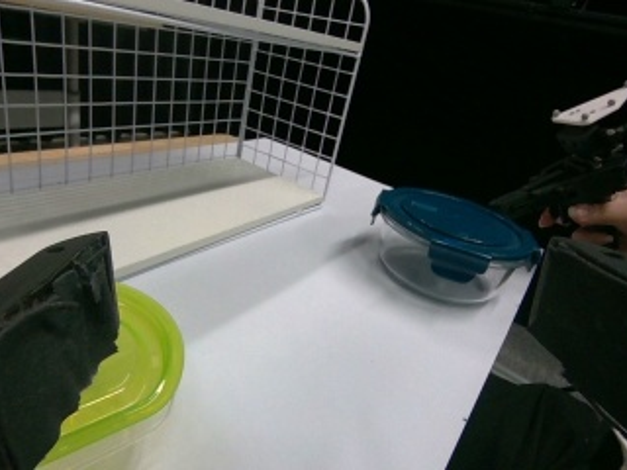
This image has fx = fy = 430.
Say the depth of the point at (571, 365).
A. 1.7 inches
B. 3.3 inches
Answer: B
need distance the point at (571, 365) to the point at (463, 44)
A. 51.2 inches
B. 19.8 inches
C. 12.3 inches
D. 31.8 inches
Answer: A
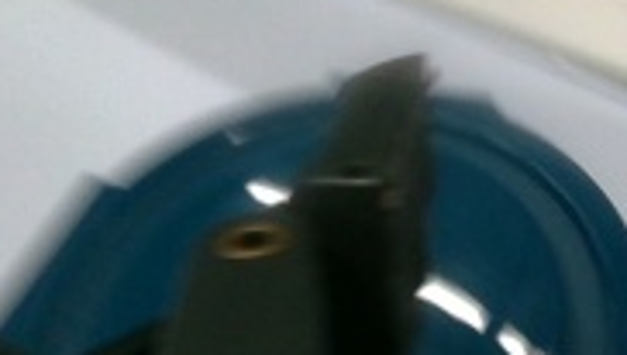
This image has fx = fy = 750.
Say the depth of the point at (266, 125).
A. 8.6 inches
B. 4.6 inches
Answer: A
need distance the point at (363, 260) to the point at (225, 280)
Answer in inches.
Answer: 0.6 inches
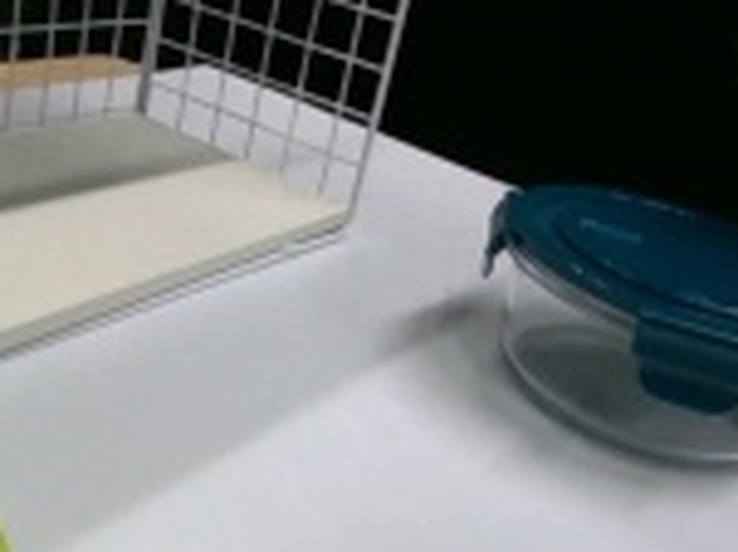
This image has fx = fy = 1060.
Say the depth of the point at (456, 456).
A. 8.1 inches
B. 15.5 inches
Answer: B
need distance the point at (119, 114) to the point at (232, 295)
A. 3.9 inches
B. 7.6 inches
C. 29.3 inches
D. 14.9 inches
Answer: B
